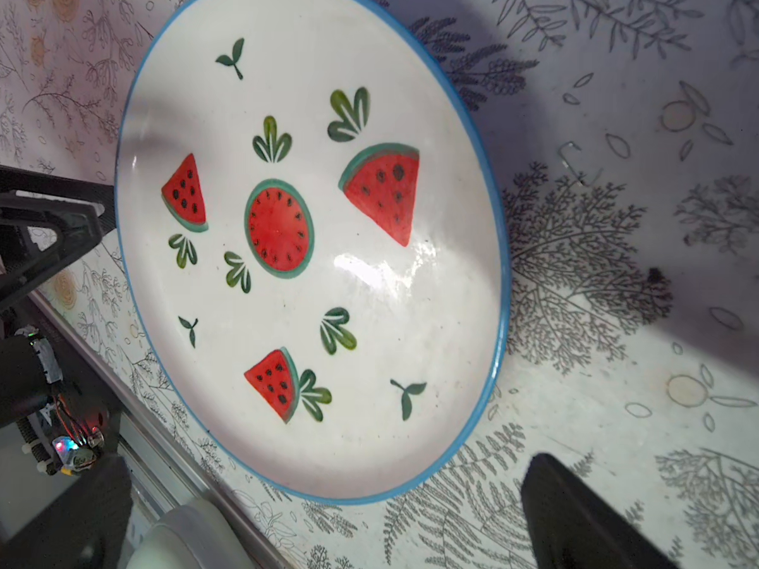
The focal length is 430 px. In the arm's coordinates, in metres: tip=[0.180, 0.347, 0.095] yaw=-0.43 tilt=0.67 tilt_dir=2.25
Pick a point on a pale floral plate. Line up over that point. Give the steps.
Pale floral plate: pixel (315, 234)
Where the gripper would land: (440, 358)
Offset right in the image: about -0.055 m
Offset up in the image: about 0.036 m
Image right, in the arm's axes = (cos(yaw), sin(yaw)) = (cos(-0.43), sin(-0.43)) = (0.909, -0.417)
Image up, in the arm's axes = (-sin(yaw), cos(yaw)) = (0.417, 0.909)
Move = offset right * image right + offset up * image up = -0.055 * (0.909, -0.417) + 0.036 * (0.417, 0.909) = (-0.035, 0.056) m
Goal = tip + move = (0.180, 0.347) + (-0.035, 0.056) = (0.145, 0.403) m
Distance to move = sqrt((-0.035)^2 + 0.056^2) = 0.066 m
Lined up already (within 0.02 m)? 0.066 >= 0.02, so no
